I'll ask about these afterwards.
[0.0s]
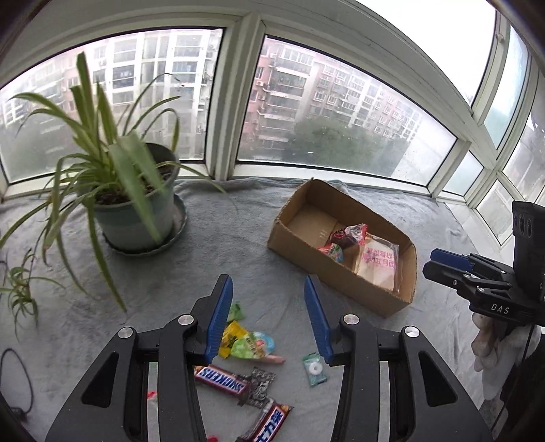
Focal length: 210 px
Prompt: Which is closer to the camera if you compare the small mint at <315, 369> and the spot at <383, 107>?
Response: small mint at <315, 369>

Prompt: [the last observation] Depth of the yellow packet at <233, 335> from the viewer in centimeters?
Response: 22.9

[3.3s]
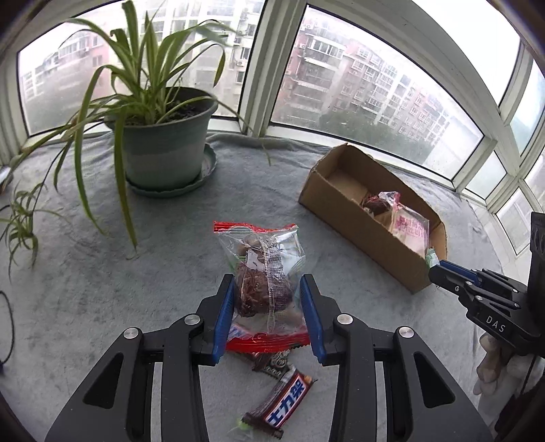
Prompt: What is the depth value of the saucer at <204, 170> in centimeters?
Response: 30.9

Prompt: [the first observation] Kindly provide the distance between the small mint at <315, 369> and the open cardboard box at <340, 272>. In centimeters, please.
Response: 14.1

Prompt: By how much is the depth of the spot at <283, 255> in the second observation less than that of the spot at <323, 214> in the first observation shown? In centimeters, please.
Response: 31.5

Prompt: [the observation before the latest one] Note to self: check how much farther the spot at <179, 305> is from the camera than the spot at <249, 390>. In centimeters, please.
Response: 5.8

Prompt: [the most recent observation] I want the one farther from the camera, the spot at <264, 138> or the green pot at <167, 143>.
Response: spot at <264, 138>

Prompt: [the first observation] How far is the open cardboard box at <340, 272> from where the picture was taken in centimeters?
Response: 28.1

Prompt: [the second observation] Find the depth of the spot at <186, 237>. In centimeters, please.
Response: 23.7

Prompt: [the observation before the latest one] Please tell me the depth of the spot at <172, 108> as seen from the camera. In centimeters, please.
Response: 30.5

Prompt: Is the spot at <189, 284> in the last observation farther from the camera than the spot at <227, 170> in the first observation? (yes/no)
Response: no

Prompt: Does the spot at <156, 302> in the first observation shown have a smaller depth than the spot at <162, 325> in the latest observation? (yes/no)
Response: no

